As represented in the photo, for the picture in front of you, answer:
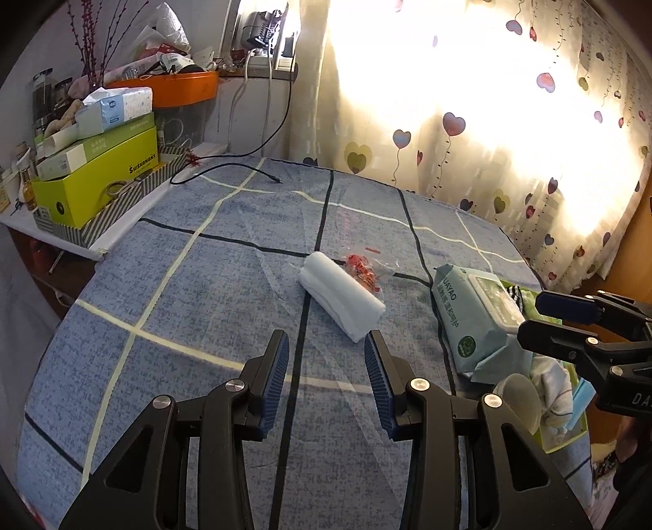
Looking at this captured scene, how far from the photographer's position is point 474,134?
19.48 inches

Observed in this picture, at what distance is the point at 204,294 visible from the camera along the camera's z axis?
0.792 ft

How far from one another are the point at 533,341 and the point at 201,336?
257mm

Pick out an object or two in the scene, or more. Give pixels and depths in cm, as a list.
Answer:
- blue checked bed cover (195, 309): 22.7 cm
- rolled white cloth (340, 301): 25.0 cm

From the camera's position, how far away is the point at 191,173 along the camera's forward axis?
40.7 centimetres

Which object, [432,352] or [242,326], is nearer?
[242,326]

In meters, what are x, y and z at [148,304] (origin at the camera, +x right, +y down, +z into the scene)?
(-0.183, 0.032, 0.214)

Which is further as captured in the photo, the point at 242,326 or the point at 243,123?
the point at 243,123

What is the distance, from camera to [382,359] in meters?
0.09

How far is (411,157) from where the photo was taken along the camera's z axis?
53.8 cm

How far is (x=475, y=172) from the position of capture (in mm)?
548

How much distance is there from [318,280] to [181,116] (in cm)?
54.7

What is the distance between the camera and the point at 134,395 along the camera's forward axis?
149mm

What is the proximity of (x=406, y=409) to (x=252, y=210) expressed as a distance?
0.35m

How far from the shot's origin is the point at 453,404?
6.8 centimetres

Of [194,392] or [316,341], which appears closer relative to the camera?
[194,392]

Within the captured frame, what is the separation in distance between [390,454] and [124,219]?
466mm

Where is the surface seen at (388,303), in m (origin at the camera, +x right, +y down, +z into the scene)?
(0.077, 0.036, 0.292)
